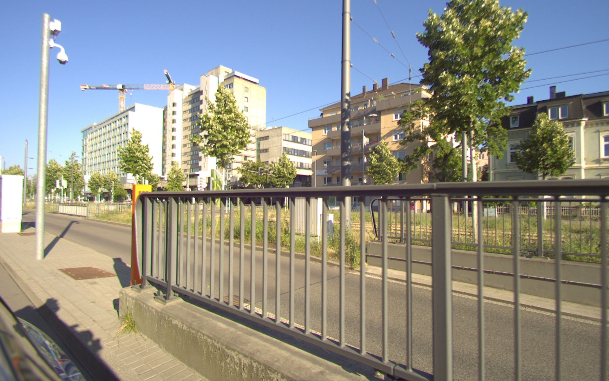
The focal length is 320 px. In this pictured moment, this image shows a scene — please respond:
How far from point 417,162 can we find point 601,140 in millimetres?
17318

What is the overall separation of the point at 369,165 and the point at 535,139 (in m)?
27.9

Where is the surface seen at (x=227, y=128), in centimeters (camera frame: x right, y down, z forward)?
(-341, -278, 1492)

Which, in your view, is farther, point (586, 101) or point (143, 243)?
point (586, 101)

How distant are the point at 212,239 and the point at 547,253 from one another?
8791mm

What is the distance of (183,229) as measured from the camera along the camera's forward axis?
1252cm

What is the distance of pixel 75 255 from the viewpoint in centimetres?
744

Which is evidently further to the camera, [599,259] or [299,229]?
[299,229]

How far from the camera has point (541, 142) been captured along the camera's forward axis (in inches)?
708

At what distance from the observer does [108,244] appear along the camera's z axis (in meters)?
10.2

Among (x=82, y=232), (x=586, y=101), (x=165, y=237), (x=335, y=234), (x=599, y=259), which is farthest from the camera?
(x=586, y=101)

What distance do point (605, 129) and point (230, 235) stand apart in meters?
37.6

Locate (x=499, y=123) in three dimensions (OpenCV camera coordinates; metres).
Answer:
(22.88, -7.35, 36.22)

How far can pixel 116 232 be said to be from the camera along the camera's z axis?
43.7ft

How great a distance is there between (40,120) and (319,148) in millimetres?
47995

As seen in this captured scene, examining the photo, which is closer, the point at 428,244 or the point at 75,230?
the point at 428,244

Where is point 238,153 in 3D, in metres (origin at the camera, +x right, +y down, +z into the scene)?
(-2.82, -1.61, 14.57)

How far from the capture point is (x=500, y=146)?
3176 centimetres

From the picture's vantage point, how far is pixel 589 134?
3098 cm

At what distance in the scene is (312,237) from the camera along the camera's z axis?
9.10 m

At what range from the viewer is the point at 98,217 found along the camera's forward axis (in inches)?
819

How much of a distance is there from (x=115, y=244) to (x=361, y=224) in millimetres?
13317

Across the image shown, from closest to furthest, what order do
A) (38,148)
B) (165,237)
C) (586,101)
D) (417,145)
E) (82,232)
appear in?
(38,148) → (165,237) → (82,232) → (586,101) → (417,145)
